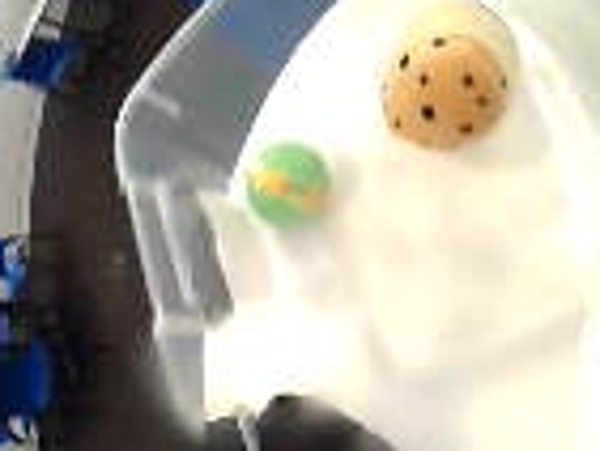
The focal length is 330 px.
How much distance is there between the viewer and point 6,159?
303.8 centimetres

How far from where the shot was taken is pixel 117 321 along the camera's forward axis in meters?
1.87

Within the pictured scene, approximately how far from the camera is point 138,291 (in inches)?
70.56

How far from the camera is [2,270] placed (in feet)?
6.75

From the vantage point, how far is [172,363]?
0.604 feet

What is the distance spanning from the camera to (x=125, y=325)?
5.926 feet

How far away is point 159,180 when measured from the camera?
27.1 cm
